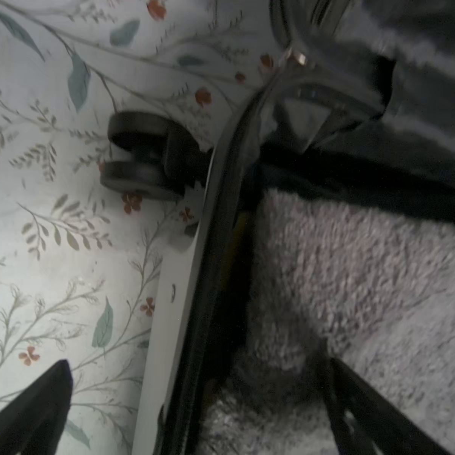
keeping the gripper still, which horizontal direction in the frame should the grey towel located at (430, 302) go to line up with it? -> left
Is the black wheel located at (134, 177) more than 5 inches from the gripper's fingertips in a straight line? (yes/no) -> no
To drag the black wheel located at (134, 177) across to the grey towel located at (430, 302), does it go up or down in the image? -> down
